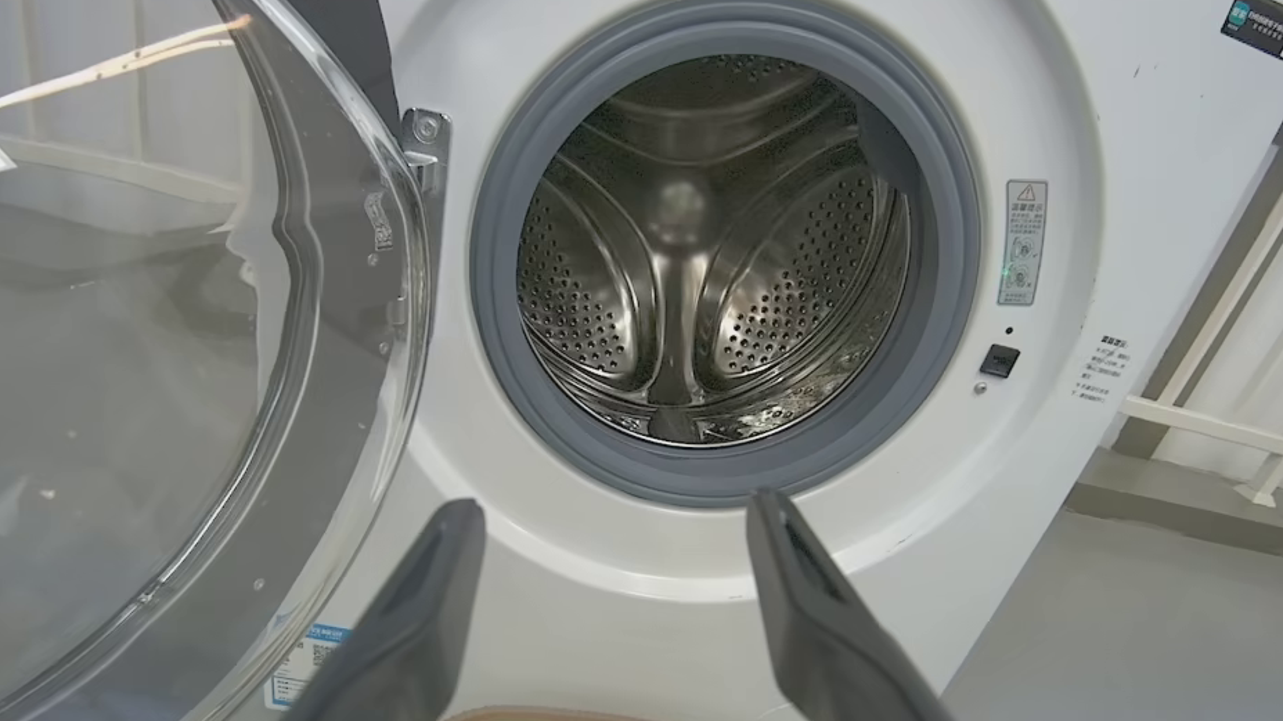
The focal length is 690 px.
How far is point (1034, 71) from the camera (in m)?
0.384
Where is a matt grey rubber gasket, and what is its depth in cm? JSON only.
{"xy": [699, 25], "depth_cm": 37.4}
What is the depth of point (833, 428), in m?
0.504
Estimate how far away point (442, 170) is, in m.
0.393
